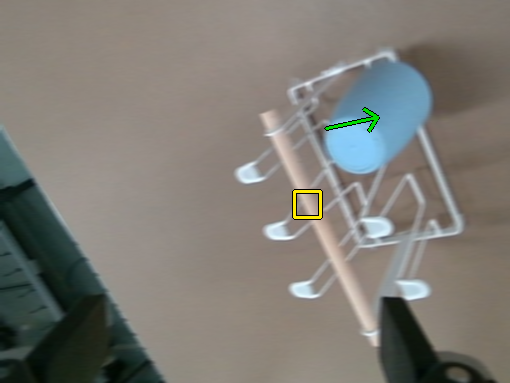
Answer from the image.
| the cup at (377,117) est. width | 7 cm. |
